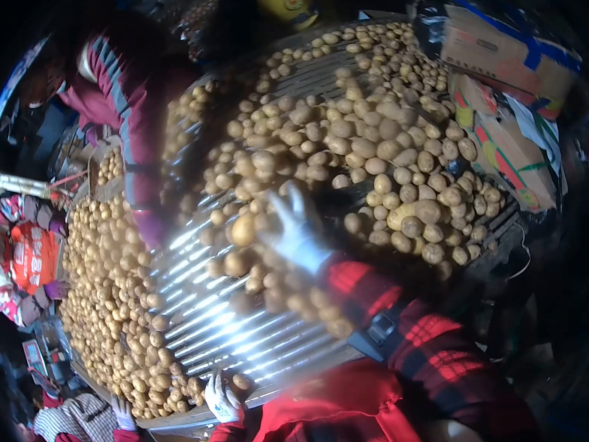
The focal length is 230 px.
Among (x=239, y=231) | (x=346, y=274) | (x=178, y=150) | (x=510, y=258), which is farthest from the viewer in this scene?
(x=510, y=258)

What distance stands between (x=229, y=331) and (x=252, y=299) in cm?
11.1

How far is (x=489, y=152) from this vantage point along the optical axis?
394mm

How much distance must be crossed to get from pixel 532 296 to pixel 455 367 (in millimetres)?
1715

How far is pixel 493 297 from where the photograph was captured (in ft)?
3.050

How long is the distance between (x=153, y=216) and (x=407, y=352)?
70.6 cm

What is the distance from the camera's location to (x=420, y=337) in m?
0.239

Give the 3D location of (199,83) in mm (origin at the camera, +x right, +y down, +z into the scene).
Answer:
(-348, -494, 667)

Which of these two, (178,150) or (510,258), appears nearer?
(178,150)

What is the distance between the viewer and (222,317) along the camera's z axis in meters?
0.537

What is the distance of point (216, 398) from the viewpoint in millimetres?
415

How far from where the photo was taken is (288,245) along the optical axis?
1.353 feet

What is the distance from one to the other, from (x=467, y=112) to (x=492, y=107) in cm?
7.2

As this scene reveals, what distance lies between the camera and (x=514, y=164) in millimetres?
340

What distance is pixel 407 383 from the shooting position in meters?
0.195

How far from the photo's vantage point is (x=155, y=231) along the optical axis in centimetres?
60.0

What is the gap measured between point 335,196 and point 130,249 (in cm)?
61.7

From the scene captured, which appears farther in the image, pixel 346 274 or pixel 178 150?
pixel 178 150

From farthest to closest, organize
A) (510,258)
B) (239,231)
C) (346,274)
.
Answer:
(510,258) > (239,231) > (346,274)

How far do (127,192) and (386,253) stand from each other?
613mm

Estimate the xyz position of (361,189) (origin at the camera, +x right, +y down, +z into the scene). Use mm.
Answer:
(157, -77, 532)

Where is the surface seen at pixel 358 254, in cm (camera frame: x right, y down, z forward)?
(13.4, 6.9, 46.8)

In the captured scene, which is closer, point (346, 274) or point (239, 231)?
point (346, 274)
